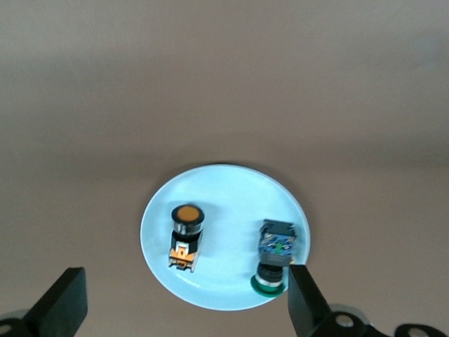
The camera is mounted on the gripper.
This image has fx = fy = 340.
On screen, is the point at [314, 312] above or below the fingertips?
below
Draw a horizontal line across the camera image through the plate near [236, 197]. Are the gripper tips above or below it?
below
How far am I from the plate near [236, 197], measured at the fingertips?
roughly 8.4 inches
